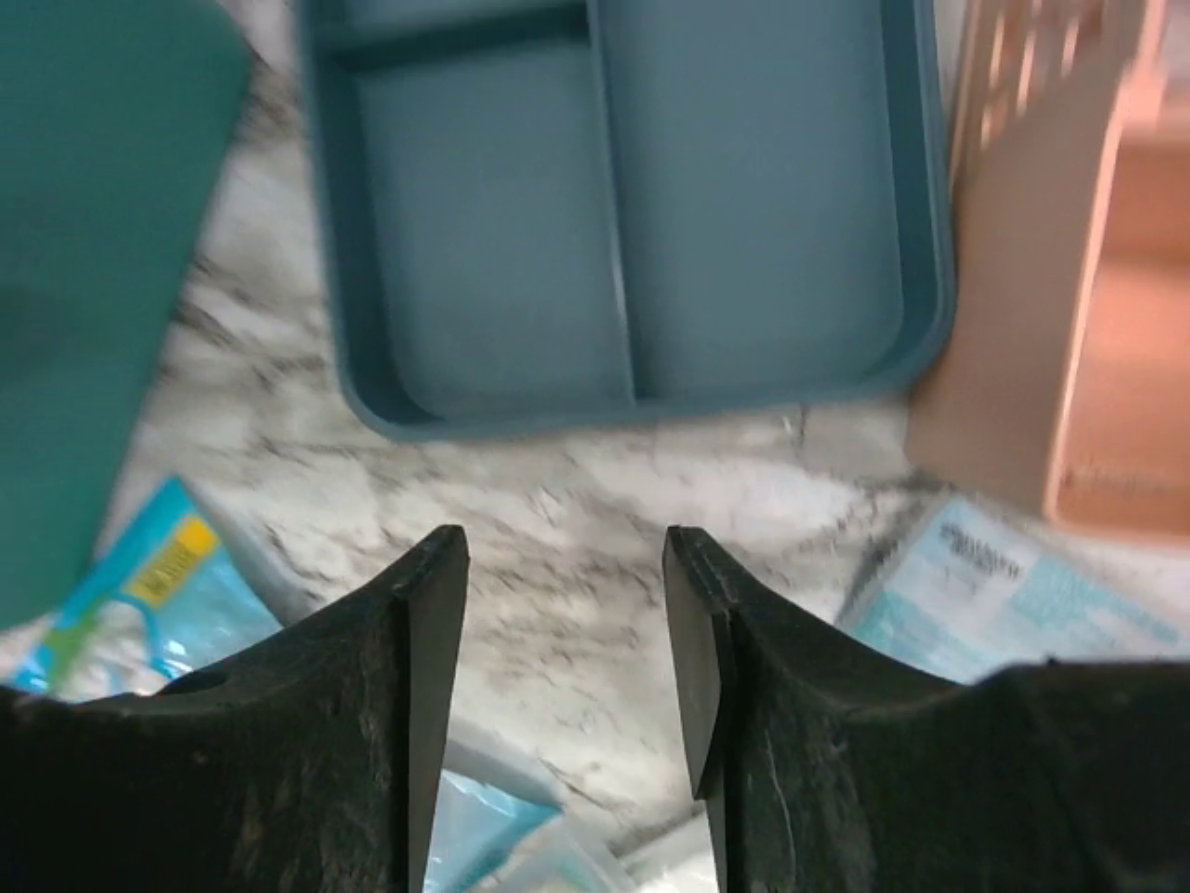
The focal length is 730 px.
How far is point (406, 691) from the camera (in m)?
0.10
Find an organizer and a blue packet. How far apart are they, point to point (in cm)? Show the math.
Organizer: at (605, 209), depth ~ 20.5 cm
Blue packet: at (162, 609), depth ~ 22.3 cm
Gap across the image ~ 17.9 cm
Depth gap = 22.3 - 20.5 = 1.8 cm
Straight-line distance = sqrt(gap across the image**2 + depth gap**2) = sqrt(17.9**2 + 1.8**2) = 18.0 cm
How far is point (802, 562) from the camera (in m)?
0.21
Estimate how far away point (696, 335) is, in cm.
20.4
